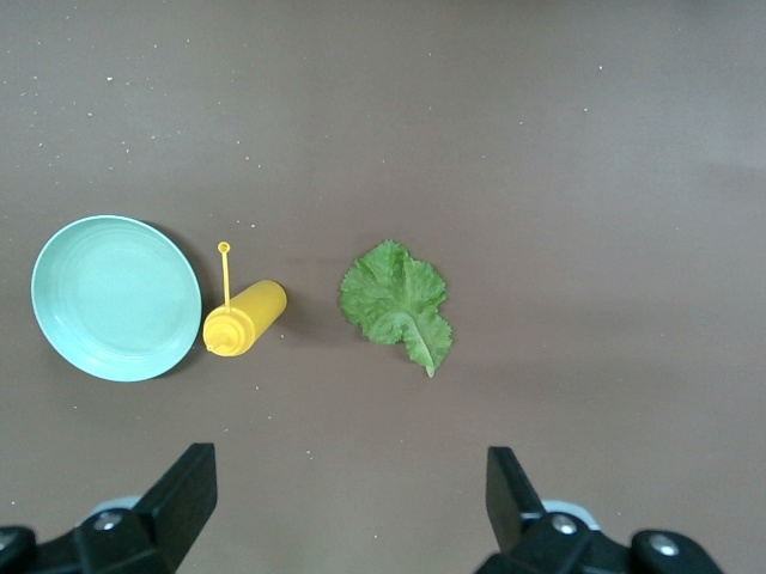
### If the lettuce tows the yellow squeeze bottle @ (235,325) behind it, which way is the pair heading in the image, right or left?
right

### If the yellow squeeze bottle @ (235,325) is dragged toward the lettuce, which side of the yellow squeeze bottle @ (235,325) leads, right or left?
right

